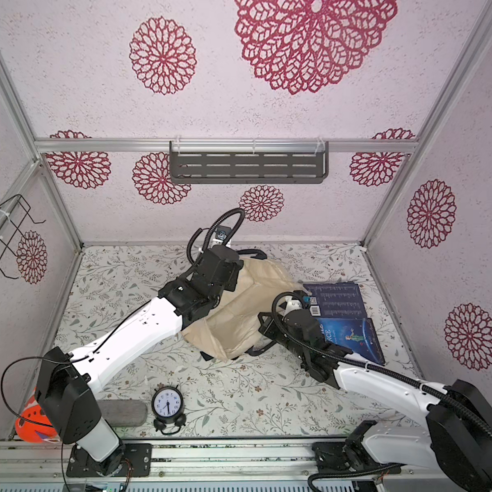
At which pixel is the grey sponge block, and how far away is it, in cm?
(121, 413), 79.2 cm
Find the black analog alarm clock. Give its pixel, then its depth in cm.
(167, 402), 81.5 cm
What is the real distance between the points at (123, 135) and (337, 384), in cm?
89.1
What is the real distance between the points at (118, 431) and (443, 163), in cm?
116.7
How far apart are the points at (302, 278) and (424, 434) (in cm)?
65.9
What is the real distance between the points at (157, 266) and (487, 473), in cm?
99.6
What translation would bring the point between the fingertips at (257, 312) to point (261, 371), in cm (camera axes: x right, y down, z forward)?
1.8, 18.0, 4.7
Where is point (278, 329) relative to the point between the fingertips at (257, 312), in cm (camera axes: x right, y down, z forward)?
1.4, 1.2, -19.4
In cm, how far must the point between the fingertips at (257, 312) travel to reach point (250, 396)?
23.7
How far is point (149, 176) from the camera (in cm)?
105.1
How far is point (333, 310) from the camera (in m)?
0.954
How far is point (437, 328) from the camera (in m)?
0.911
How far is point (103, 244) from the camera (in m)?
1.240
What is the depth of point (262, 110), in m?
0.884
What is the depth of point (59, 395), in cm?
46.5
